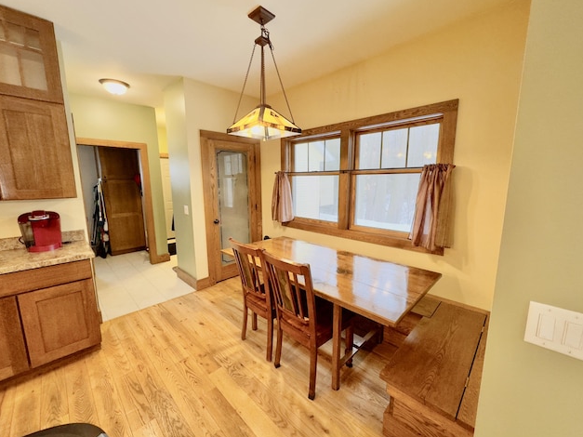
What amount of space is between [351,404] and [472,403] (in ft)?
2.45

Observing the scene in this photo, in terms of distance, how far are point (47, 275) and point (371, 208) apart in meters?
2.95

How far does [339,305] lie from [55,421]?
1.95 metres

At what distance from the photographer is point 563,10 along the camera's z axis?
57 centimetres

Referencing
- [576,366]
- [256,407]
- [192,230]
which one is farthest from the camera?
[192,230]

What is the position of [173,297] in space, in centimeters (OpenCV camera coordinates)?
(-153, 103, 311)

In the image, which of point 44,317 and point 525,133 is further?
point 44,317

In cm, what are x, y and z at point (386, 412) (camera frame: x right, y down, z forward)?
(57, 116, 143)

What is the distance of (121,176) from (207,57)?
11.5 ft

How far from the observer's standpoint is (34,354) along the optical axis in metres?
1.80

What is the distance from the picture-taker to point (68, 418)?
1.53 m

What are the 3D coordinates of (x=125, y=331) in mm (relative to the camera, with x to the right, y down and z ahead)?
(-1691, 1149, 2436)

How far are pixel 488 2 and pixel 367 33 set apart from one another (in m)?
0.84

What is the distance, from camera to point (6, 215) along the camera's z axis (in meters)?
2.03

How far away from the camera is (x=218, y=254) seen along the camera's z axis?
3.45 m

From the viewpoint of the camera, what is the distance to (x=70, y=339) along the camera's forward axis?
1954mm

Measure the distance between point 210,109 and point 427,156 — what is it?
2682 mm

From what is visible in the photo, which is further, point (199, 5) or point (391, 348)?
point (391, 348)

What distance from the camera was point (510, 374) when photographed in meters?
0.73

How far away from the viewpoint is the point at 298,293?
161 cm

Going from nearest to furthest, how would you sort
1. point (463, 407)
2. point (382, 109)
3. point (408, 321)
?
point (463, 407) → point (408, 321) → point (382, 109)

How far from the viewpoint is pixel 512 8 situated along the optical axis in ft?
5.64

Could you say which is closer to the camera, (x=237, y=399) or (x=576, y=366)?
(x=576, y=366)
